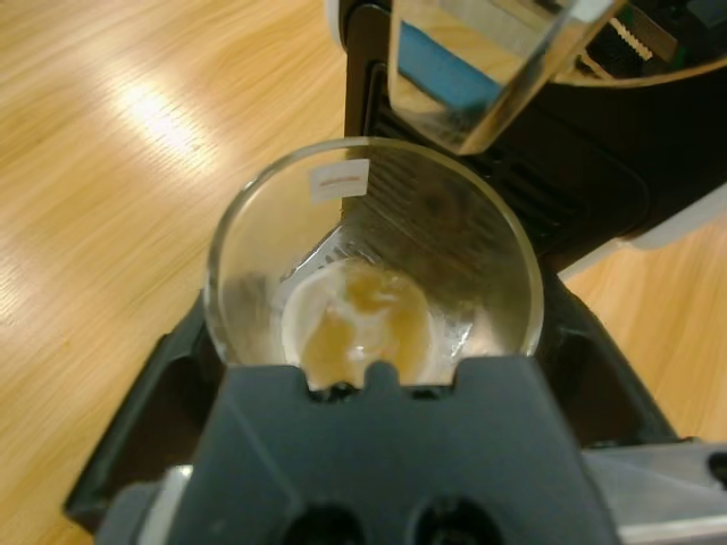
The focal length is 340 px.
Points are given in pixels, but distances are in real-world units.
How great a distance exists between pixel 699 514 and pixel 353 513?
4.5 centimetres

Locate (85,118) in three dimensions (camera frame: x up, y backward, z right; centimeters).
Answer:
(10.6, -19.9, -17.2)

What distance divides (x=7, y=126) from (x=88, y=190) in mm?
74

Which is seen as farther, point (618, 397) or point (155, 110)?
point (155, 110)

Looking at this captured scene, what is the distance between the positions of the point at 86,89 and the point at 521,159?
0.874 ft

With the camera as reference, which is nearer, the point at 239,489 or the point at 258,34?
the point at 239,489

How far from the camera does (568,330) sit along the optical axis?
80mm

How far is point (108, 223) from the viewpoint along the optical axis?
7.04 inches

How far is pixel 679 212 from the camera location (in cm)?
6.9

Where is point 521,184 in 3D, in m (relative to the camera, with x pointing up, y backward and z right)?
(0.029, -0.088, 0.039)

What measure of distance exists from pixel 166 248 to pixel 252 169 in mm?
67

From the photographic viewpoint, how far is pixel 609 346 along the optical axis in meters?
0.07

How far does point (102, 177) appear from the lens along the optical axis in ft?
0.61

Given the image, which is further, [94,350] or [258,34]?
[258,34]

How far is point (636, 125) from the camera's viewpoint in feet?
0.20

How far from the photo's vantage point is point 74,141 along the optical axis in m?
0.19

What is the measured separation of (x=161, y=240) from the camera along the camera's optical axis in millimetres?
180
